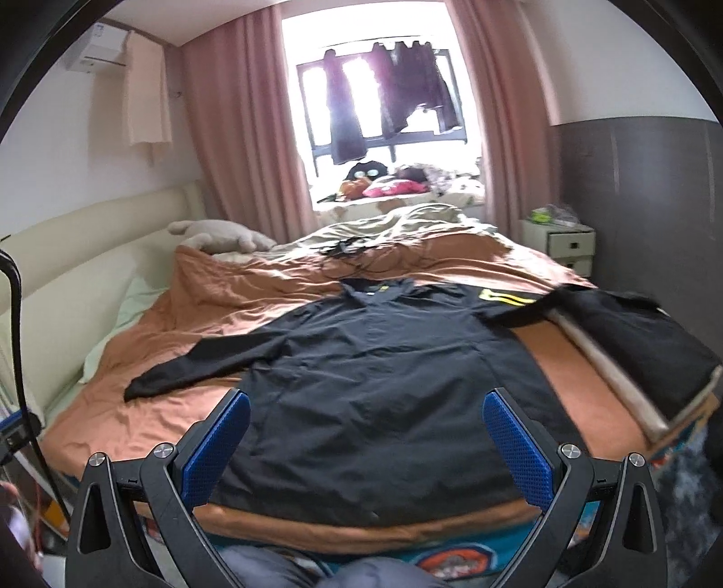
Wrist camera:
Work out how far pixel (504, 501) is from pixel (539, 102). Measure in feet. Round it. Return JSON.
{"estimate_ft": 7}
I'm checking: pixel (436, 246) further than 1.7 ft from the camera? Return JSON.
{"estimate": true}
How far is pixel (539, 102) from me, looking through this camera in feet? Round it. Return JSON.
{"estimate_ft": 4}
Estimate, in the real 3D scene, the distance from pixel (221, 103) to pixel (270, 172). Measure in feet. Round it. Return JSON.
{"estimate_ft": 2}
